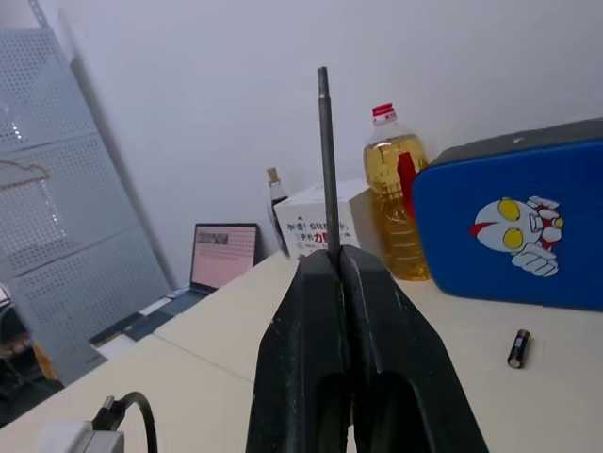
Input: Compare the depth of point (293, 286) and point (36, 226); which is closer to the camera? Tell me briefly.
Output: Point (293, 286), by the look of it.
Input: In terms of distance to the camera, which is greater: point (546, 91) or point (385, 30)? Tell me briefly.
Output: Point (385, 30), it's more distant.
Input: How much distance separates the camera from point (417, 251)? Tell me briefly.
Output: The camera is 549mm from point (417, 251).
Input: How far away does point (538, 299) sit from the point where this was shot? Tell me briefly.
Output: The depth is 427mm.
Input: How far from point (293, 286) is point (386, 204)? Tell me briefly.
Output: Looks like 507mm.
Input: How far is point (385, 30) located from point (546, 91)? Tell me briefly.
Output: Close to 250mm.
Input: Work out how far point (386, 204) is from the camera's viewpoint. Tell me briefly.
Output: Looks like 562mm.
